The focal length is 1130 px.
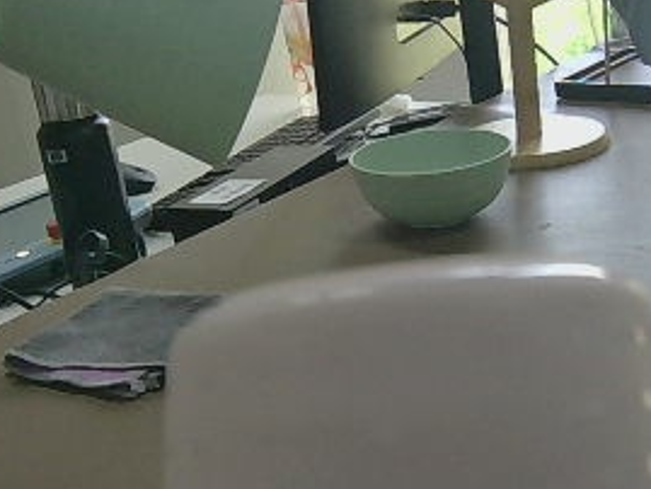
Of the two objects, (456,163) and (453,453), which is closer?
(453,453)

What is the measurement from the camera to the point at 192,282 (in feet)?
2.844

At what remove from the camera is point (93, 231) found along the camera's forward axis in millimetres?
1083

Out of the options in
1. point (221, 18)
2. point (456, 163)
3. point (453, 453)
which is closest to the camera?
point (453, 453)

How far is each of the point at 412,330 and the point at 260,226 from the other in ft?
2.970

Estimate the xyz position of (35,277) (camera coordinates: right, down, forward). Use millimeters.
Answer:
(-299, 34, 1185)

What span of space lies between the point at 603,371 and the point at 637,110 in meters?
1.146

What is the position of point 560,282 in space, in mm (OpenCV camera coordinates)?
(16, 2, 74)

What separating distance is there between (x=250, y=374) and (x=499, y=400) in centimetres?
1.6

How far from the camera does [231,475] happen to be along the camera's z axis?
73mm

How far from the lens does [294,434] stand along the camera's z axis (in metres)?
0.071

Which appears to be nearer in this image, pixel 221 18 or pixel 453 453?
pixel 453 453

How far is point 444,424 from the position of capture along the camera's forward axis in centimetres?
6.8

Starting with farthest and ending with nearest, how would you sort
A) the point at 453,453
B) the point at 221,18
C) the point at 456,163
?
the point at 456,163 > the point at 221,18 > the point at 453,453

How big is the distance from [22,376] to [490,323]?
702 millimetres

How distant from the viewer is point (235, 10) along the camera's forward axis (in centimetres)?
43.3

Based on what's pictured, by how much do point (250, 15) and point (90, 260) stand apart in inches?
26.89

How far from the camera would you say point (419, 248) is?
863 mm

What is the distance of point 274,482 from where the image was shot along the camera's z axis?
7.1 cm

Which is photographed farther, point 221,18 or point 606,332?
point 221,18

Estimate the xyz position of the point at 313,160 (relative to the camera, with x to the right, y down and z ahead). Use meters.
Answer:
(-0.013, -0.095, 1.286)

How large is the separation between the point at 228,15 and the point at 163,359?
331 millimetres

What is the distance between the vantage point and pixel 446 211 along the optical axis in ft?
2.897
